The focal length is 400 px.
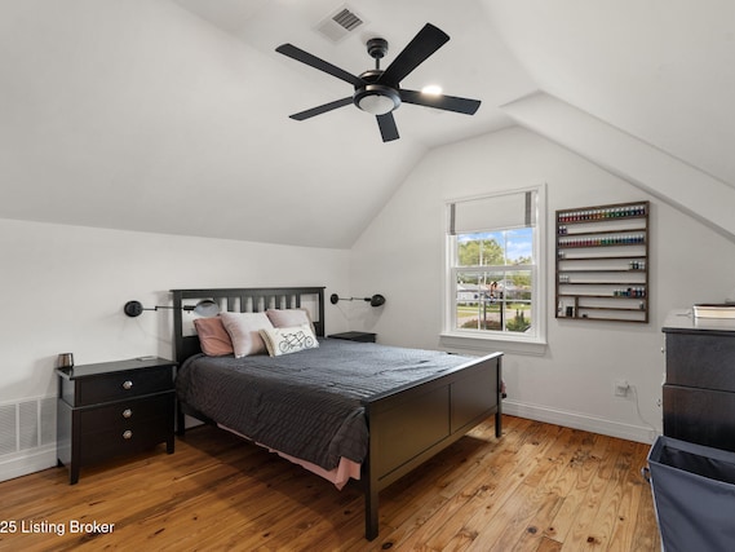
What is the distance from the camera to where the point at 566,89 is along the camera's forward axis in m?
2.57

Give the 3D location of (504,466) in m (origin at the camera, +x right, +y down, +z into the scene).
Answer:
(0.98, 1.35, 2.83)

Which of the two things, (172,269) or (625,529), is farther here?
(172,269)

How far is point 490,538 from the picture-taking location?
204cm

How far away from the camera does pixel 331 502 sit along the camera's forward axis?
2.41 meters

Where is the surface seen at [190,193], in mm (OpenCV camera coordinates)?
(-1445, -678, 3354)

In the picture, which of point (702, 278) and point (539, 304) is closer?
point (702, 278)

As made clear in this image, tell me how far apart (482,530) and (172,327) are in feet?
9.53

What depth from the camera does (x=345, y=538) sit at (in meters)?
2.07

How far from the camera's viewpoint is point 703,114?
1.67 m

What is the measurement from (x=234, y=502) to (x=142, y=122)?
2.44m

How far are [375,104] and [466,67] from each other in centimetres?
100

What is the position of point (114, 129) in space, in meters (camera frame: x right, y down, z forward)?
(-1.61, -0.93, 2.62)

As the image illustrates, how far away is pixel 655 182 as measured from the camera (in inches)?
109

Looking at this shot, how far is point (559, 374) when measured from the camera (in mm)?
3594

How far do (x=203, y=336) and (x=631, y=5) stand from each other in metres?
3.50

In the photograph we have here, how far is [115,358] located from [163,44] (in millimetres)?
2352

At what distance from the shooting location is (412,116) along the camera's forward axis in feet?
12.0

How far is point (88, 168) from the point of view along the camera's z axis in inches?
110

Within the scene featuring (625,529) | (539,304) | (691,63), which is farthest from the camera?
(539,304)

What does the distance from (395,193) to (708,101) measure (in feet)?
11.2

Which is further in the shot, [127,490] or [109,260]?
[109,260]

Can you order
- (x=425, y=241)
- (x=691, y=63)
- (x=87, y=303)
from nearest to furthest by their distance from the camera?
(x=691, y=63), (x=87, y=303), (x=425, y=241)
